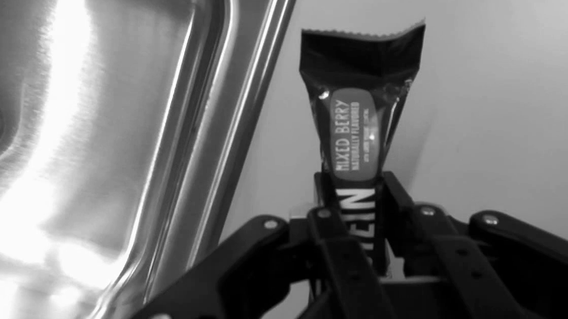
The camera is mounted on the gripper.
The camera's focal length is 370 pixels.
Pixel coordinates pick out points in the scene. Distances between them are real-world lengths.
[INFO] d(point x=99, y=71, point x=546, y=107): 332mm
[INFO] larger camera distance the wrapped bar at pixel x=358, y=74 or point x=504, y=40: point x=504, y=40
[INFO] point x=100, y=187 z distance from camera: 335mm
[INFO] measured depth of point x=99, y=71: 311mm
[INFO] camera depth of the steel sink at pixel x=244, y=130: 228mm
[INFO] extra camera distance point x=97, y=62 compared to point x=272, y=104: 82mm
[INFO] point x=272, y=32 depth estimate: 215mm
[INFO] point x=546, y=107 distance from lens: 233mm
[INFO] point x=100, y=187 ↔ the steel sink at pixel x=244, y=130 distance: 181mm
